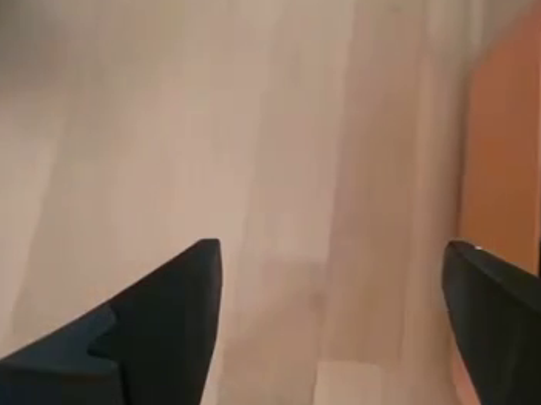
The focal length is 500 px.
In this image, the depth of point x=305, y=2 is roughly 29.0 centimeters.
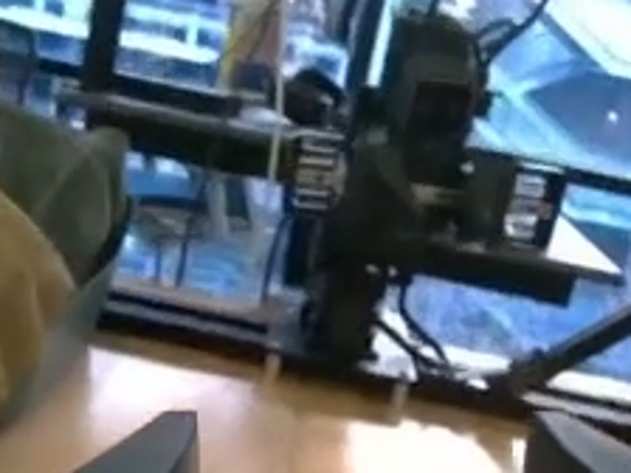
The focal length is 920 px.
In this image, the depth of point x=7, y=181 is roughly 61.9 centimeters.
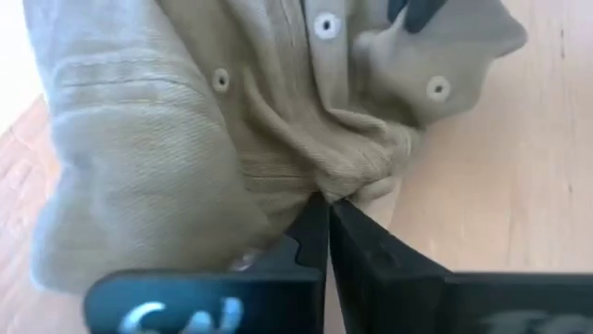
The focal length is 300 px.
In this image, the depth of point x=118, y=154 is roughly 7.3 centimeters.
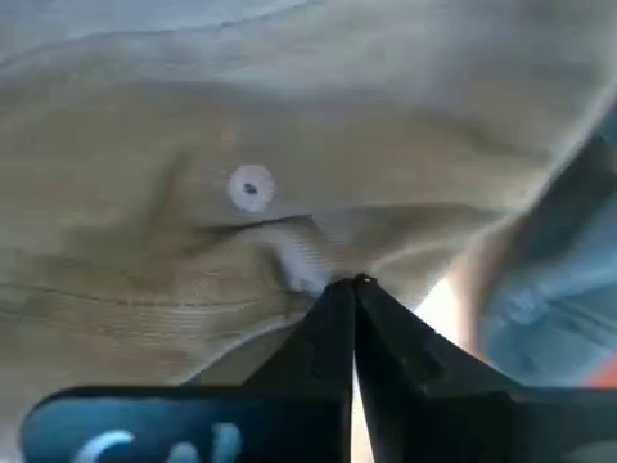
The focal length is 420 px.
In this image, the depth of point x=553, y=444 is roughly 3.6 centimeters.
